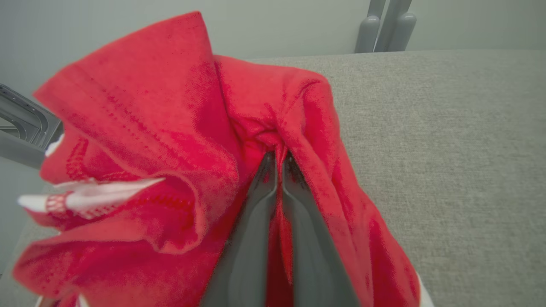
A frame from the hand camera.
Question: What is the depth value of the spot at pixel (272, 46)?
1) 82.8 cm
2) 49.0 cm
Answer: 2)

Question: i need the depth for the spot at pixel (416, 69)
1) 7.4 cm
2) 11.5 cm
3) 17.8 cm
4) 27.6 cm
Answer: 3)

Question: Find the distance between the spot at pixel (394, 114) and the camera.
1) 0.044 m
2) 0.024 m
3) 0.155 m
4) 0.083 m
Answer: 3)

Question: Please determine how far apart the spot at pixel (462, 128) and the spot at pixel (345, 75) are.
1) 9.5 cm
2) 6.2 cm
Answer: 1)

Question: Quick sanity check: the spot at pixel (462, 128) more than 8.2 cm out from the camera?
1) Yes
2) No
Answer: 1)

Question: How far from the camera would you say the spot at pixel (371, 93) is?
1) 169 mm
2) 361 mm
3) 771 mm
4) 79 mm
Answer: 1)

